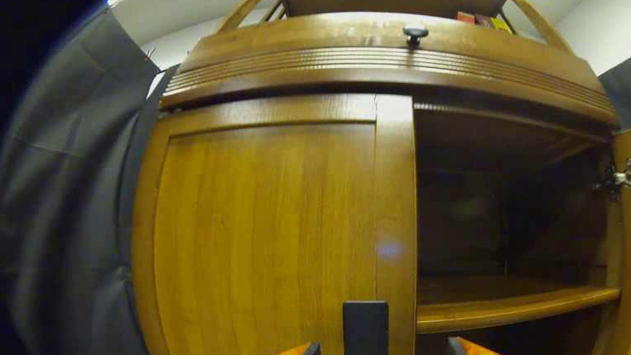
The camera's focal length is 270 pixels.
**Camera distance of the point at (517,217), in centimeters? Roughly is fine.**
Approximately 41 cm.

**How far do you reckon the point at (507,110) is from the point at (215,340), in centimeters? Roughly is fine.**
Approximately 39 cm.

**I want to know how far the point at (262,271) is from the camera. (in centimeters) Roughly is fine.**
Approximately 21 cm.

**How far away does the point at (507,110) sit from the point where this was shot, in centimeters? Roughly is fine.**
Approximately 21 cm.

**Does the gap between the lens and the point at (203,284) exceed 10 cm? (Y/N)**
Y.

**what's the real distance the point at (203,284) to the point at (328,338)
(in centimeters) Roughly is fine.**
Approximately 13 cm.

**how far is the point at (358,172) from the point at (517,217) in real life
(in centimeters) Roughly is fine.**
Approximately 42 cm.

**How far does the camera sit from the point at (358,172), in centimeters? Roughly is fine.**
Approximately 22 cm.

